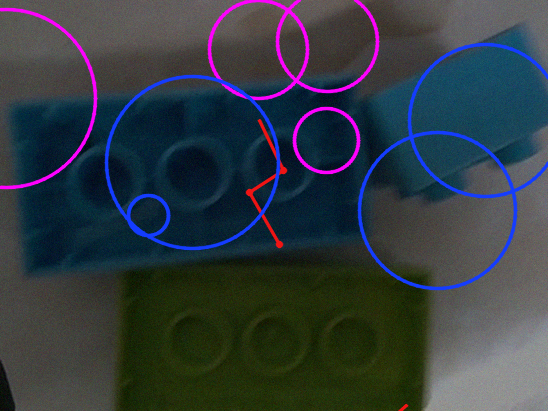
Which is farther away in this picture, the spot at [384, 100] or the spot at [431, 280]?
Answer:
the spot at [431, 280]
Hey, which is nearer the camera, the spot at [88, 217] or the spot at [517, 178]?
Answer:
the spot at [88, 217]
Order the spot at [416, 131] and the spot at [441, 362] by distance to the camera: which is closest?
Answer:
the spot at [416, 131]
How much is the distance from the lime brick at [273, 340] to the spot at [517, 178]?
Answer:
69 millimetres
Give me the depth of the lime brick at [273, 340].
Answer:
125 millimetres
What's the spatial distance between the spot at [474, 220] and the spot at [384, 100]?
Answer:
50 millimetres
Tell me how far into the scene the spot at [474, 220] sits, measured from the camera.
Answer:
138 millimetres
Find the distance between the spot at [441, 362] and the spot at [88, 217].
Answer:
86 millimetres
